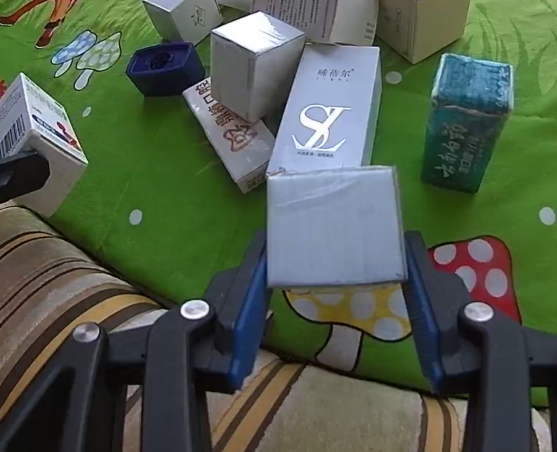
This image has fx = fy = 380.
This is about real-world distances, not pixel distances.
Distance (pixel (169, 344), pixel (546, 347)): 8.0cm
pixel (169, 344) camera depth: 7.5cm
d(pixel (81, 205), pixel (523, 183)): 26.8cm
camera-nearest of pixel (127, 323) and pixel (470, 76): pixel (470, 76)
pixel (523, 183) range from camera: 16.6cm
